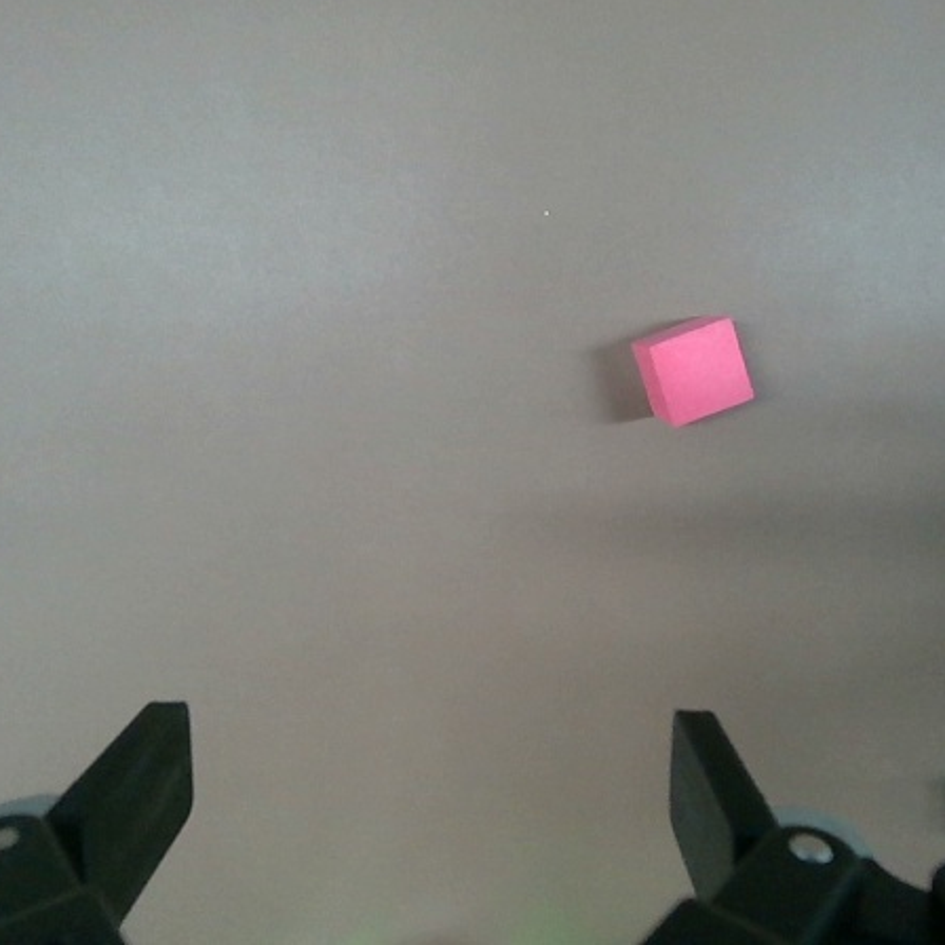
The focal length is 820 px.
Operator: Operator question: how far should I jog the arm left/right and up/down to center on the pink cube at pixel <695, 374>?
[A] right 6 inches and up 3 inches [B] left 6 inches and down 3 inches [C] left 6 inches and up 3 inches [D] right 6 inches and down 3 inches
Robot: A
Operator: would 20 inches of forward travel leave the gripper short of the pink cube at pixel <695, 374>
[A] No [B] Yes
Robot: A
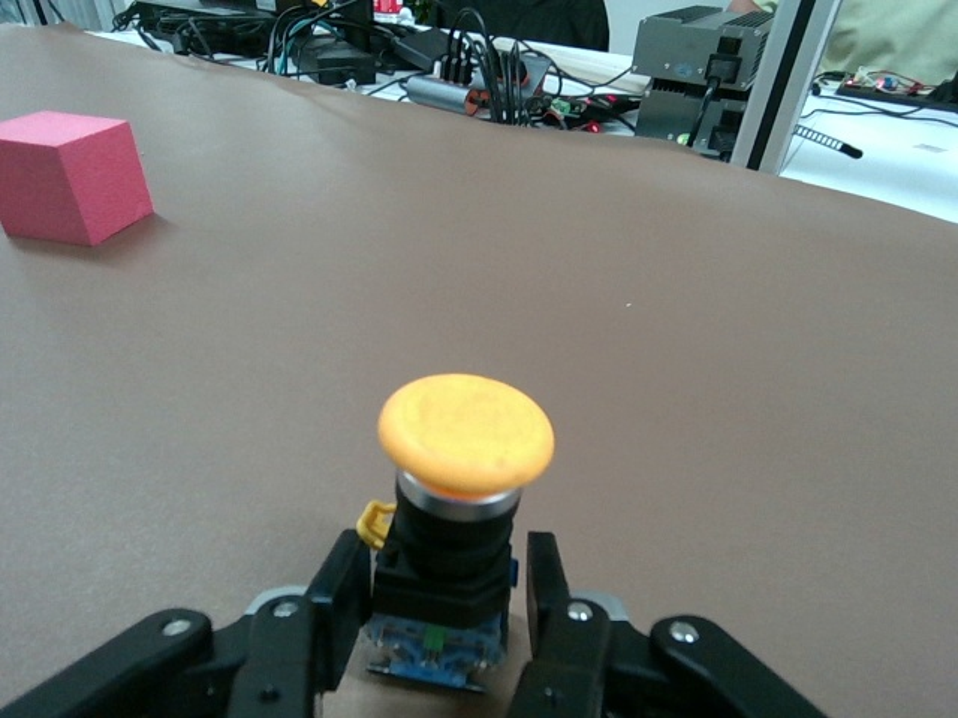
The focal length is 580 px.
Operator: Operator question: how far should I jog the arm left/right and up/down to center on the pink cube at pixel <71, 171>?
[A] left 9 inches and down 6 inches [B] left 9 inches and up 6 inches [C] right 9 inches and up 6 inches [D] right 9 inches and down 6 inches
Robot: B
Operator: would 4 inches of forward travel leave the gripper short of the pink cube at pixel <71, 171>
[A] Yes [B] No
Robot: A
